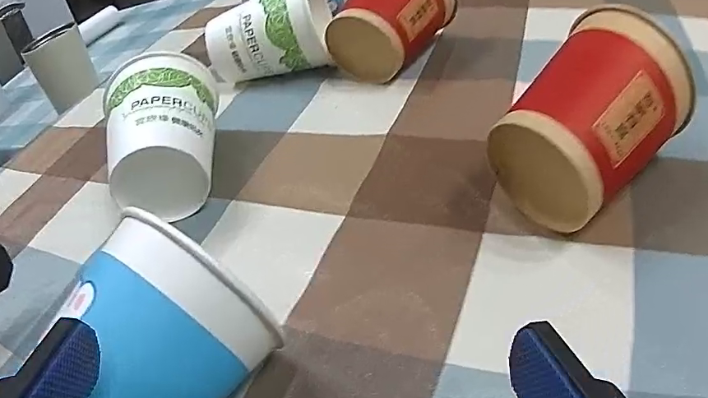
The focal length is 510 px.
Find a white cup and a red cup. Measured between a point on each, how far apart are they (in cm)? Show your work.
White cup: at (161, 134), depth ≈ 24.0 cm
Red cup: at (593, 122), depth ≈ 16.1 cm
Offset across the image ≈ 17.5 cm
Depth offset = 24.0 - 16.1 = 7.9 cm
Straight-line distance = sqrt(offset across the image^2 + depth offset^2) = sqrt(17.5^2 + 7.9^2) = 19.2 cm
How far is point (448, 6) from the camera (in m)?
0.33
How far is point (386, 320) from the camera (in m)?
0.18
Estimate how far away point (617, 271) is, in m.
0.17
